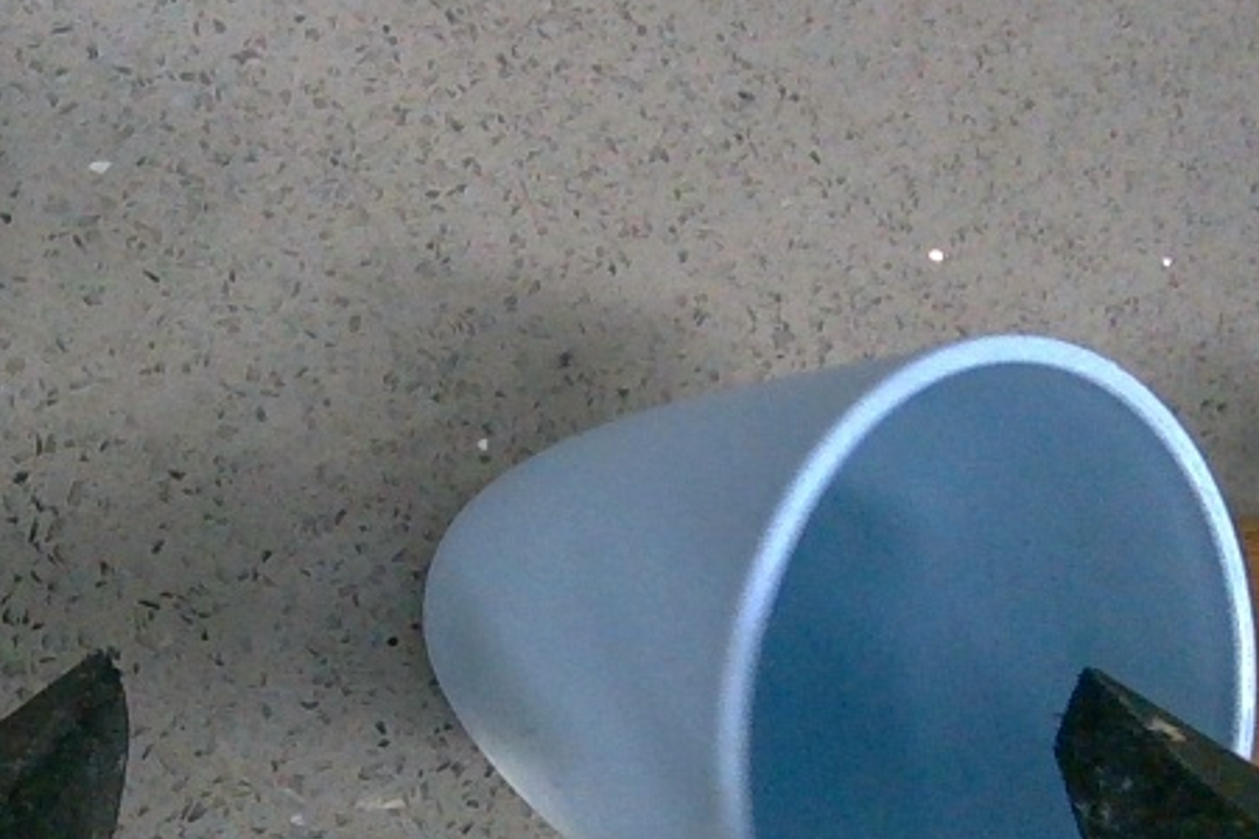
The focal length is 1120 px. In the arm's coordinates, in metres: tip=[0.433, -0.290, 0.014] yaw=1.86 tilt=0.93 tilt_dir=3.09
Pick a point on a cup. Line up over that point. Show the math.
Cup: at (737, 692)
Where the gripper would land: (289, 780)
Error right in the picture ≈ 0.007 m
Error up in the picture ≈ 0.000 m
Picture right, in the arm's axes = (cos(yaw), sin(yaw)) = (cos(1.86), sin(1.86)) = (-0.285, 0.958)
Picture up, in the arm's axes = (-sin(yaw), cos(yaw)) = (-0.958, -0.285)
Move = error right × picture right + error up × picture up = 0.007 × (-0.285, 0.958) + 0.000 × (-0.958, -0.285) = (-0.002, 0.007) m
New position = tip + move = (0.433, -0.290) + (-0.002, 0.007) = (0.431, -0.283) m
Length of the move = √((-0.002)² + 0.007²) = 0.007 m
Lined up before the move (within 0.02 m)? 0.007 < 0.02, so yes
